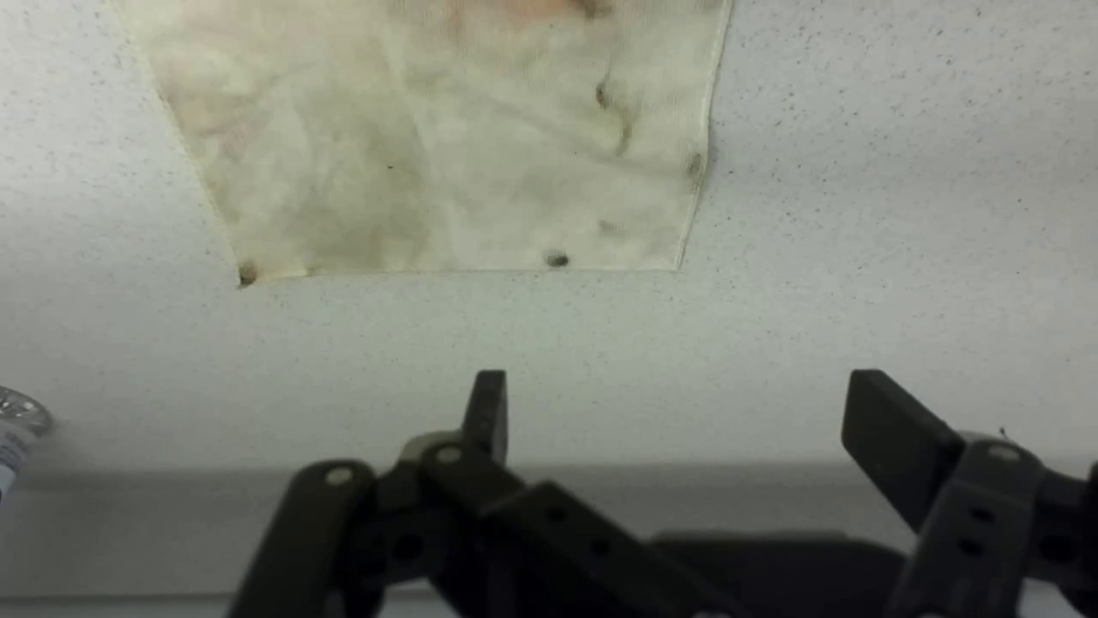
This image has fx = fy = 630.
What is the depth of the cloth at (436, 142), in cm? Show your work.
True span ≈ 29.8 cm
Endpoints: (184, 142), (707, 142)
Span in the image = 707 − 184 = 523 px
Distance from the camera = focal length × true span ÷ span in the image = 630 × 29.8 ÷ 523 = 35.9 cm
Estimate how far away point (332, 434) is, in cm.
59.0
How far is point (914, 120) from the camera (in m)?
0.34
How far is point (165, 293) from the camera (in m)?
0.46
